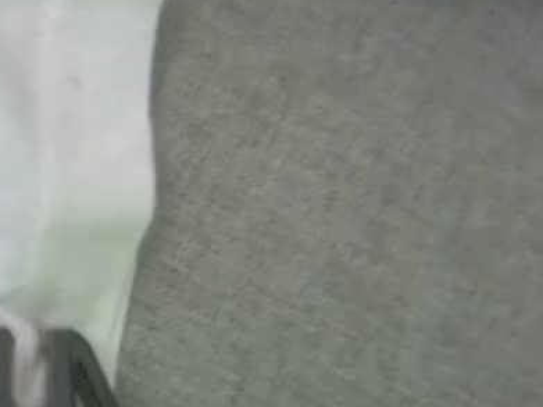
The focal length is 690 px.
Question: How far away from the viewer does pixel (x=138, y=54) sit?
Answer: 102 millimetres

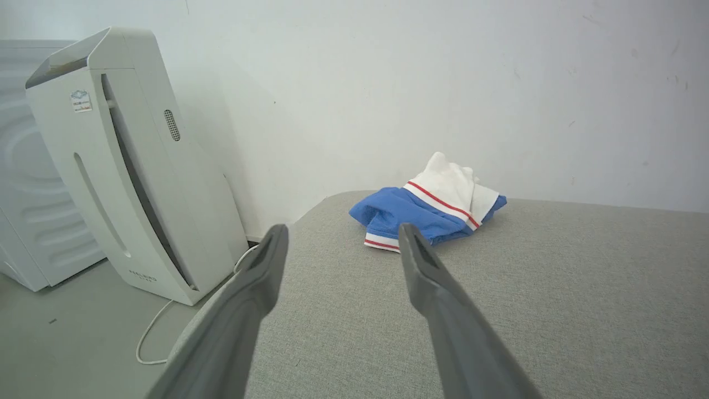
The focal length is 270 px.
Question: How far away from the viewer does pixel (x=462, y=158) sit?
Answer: 701 millimetres

